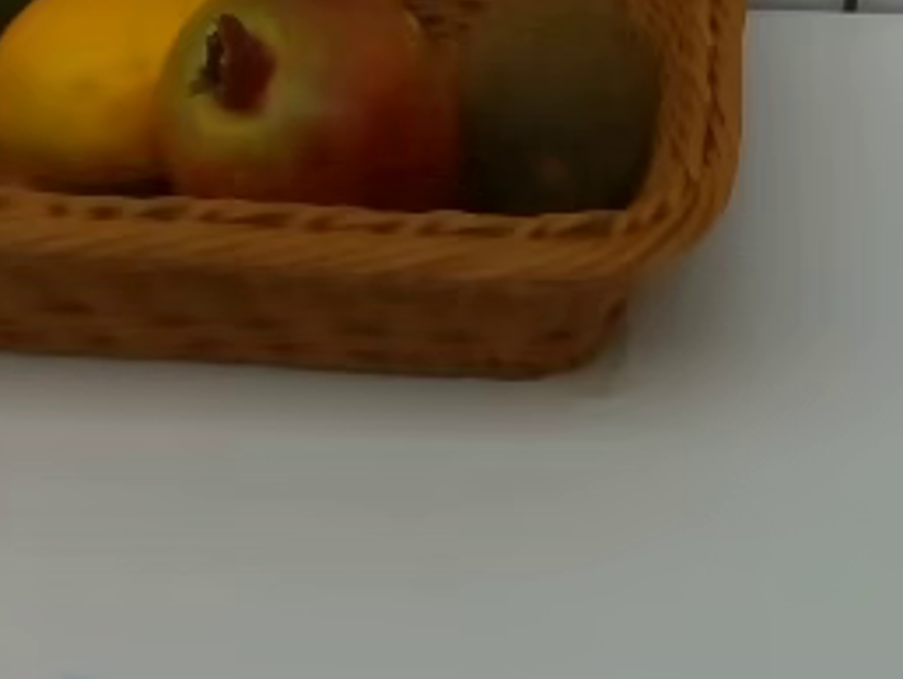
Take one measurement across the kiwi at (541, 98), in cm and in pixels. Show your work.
Real span ≈ 5.3 cm
Edge pixels: (463, 98), (659, 98)
Span in pixels = 659 − 463 = 196 px
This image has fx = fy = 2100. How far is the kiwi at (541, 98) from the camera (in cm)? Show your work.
Distance from the camera = focal length × real span / span in pixels = 2100 × 5.3 / 196 = 56.8 cm
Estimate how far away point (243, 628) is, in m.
0.497
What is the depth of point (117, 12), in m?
0.559
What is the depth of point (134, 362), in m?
0.558
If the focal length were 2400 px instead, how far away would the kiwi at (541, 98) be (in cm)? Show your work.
Distance from the camera = focal length × real span / span in pixels = 2400 × 5.3 / 196 = 64.9 cm
